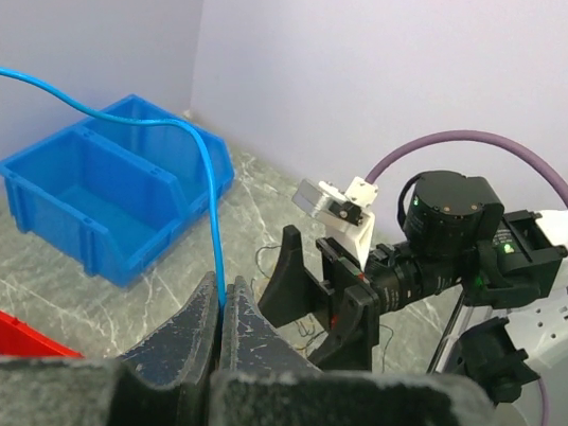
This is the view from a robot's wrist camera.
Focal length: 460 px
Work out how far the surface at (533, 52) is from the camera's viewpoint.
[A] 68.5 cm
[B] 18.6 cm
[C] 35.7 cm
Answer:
[A] 68.5 cm
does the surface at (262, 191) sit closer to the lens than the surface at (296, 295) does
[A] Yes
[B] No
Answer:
[B] No
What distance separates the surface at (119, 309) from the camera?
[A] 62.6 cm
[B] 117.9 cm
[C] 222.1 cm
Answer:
[A] 62.6 cm
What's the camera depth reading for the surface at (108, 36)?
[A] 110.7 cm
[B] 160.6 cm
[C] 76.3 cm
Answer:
[C] 76.3 cm
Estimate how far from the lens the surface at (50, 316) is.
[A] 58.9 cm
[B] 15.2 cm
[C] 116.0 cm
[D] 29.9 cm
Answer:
[A] 58.9 cm
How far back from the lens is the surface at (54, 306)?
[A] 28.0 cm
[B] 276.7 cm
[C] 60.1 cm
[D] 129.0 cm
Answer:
[C] 60.1 cm
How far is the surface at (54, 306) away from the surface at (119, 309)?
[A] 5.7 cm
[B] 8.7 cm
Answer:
[B] 8.7 cm
